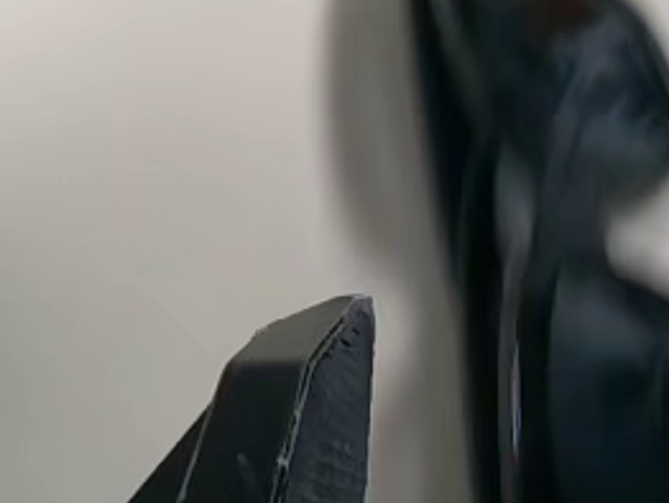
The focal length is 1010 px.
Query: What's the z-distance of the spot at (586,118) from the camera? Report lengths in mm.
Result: around 148mm
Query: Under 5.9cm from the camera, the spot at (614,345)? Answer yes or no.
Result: no
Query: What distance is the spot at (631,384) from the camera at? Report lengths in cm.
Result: around 12.5cm
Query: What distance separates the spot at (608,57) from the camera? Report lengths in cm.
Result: around 16.0cm
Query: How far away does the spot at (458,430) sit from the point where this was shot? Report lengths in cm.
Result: around 14.1cm
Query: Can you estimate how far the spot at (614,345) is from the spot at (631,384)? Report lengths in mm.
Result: around 5mm
